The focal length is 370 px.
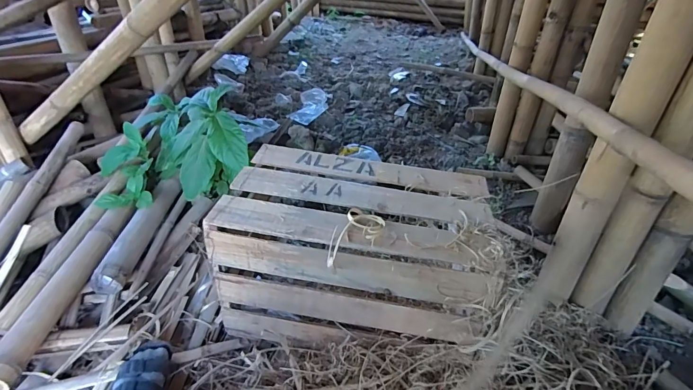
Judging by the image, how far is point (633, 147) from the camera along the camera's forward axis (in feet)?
1.94

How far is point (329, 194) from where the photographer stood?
0.84 m

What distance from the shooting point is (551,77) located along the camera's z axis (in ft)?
4.93

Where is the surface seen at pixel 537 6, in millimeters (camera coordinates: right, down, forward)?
(726, -715, 1411)

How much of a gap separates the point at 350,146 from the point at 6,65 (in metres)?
1.24

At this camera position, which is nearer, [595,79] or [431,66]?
[595,79]

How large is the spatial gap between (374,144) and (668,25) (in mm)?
1215

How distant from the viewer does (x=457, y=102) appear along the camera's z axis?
221.3cm

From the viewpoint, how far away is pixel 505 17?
2183mm

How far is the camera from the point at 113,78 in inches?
71.14

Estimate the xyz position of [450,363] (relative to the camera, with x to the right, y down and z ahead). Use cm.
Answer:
(21.3, 34.5, 76.1)

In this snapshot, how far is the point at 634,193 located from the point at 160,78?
196.7cm

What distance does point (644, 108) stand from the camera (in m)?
0.70

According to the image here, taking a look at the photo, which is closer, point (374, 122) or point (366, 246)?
point (366, 246)

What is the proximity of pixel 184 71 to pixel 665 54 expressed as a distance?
189.2 centimetres

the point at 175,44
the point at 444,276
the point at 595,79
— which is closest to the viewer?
the point at 444,276

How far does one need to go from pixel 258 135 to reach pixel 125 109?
710 millimetres

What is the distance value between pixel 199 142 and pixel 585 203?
109.1 centimetres

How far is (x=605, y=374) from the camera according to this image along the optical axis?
817 mm

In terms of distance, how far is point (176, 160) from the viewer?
4.173 feet

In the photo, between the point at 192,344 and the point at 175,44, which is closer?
the point at 192,344

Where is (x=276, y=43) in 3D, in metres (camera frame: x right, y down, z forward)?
(-0.513, -1.111, 2.735)

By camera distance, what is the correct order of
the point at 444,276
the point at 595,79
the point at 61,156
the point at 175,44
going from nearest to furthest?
the point at 444,276 < the point at 595,79 < the point at 61,156 < the point at 175,44
